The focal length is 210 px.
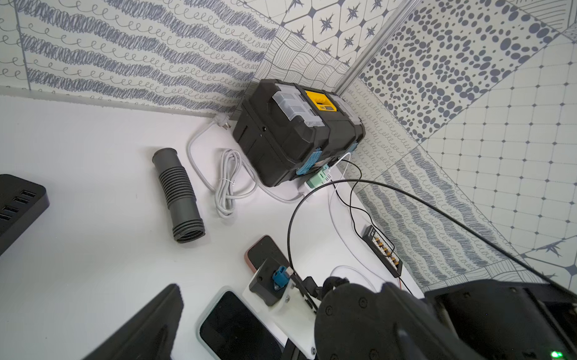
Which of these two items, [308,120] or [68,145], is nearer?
[68,145]

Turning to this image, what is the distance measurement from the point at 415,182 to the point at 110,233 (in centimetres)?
79.3

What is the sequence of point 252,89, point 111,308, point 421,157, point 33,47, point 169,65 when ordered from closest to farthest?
point 111,308
point 33,47
point 169,65
point 252,89
point 421,157

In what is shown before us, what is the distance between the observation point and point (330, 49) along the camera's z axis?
26.22 inches

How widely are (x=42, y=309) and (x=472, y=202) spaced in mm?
884

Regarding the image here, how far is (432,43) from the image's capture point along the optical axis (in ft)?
2.14

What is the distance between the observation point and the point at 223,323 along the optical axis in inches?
12.10

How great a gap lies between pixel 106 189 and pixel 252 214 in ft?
0.84

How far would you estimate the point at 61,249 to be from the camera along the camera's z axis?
0.26 metres

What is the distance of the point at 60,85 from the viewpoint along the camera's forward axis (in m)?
0.37

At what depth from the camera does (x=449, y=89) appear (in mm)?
631

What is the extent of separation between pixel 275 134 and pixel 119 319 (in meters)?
0.38

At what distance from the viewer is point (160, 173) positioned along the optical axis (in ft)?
1.19

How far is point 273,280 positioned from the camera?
22.0 cm

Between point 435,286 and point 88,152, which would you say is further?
point 435,286

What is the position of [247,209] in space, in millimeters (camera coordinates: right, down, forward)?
(-91, 61, 466)

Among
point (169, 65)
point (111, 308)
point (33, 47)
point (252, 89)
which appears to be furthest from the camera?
point (252, 89)

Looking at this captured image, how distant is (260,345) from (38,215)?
1.121ft

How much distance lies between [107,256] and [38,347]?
0.315ft

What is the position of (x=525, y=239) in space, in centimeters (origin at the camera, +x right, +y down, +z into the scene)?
(59.7, 14.0, 55.6)

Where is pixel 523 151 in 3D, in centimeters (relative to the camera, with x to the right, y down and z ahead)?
(58.2, -6.7, 54.3)

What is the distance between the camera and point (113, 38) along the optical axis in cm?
35.6

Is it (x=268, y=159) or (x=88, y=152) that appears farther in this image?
(x=268, y=159)
